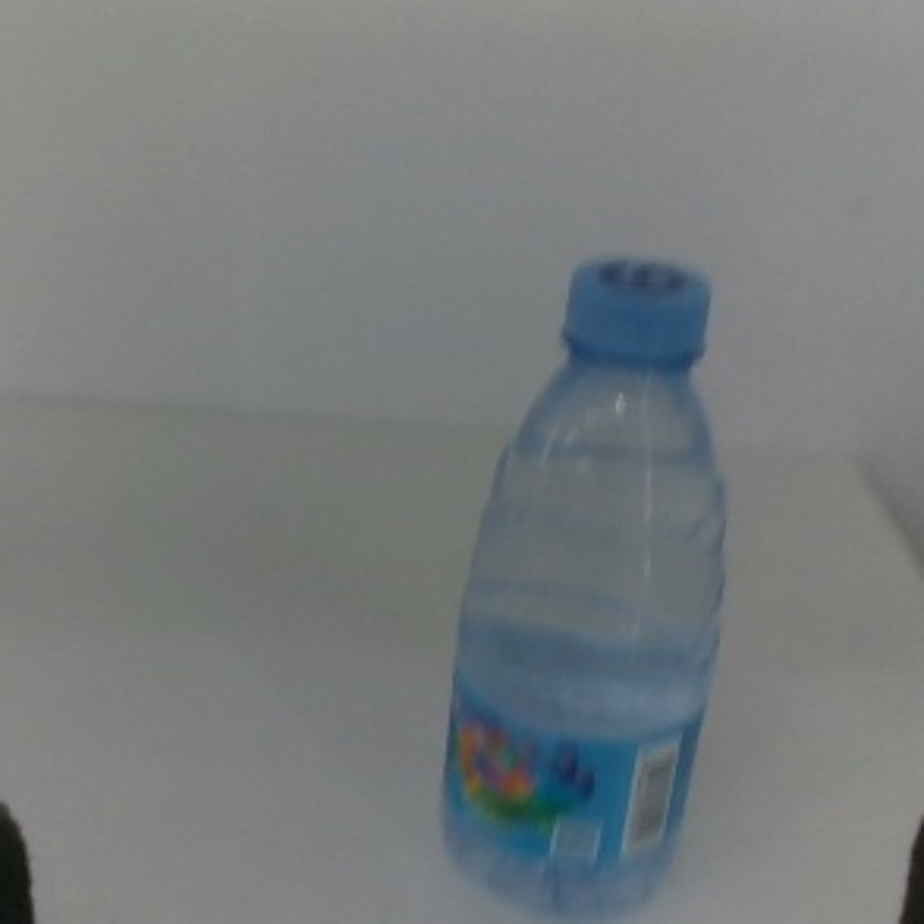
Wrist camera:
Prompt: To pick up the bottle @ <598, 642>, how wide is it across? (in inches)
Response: Looks like 2.4 in.

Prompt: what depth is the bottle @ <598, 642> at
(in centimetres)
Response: It's roughly 33.5 cm from the lens.

